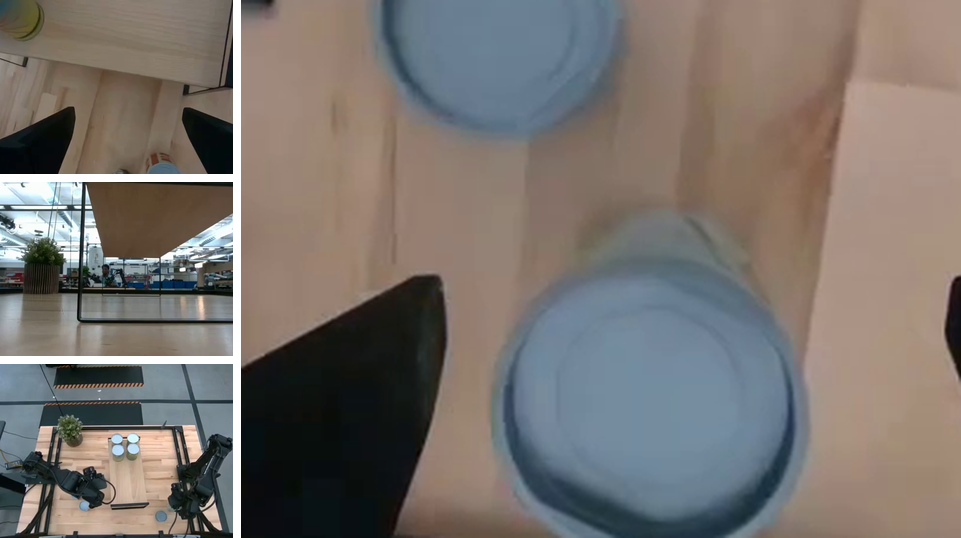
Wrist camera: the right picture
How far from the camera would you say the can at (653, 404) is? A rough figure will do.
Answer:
It's roughly 16 centimeters from the lens.
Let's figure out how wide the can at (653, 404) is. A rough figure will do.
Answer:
My estimate is 6 centimeters.
